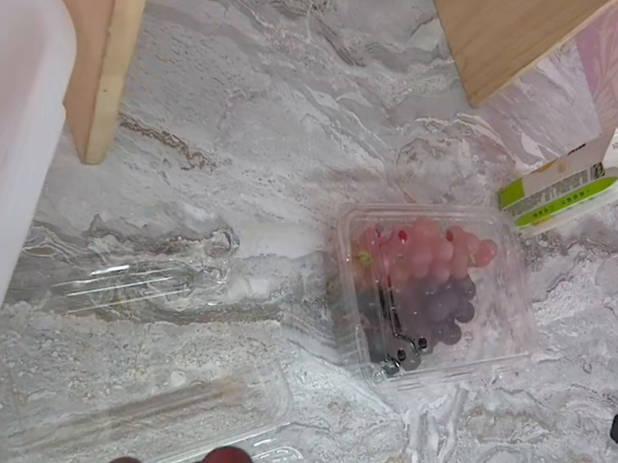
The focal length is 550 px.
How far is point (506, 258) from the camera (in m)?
0.549
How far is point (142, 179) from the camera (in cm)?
39.2
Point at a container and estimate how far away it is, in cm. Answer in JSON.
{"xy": [439, 315], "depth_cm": 44.1}
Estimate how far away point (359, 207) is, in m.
0.458
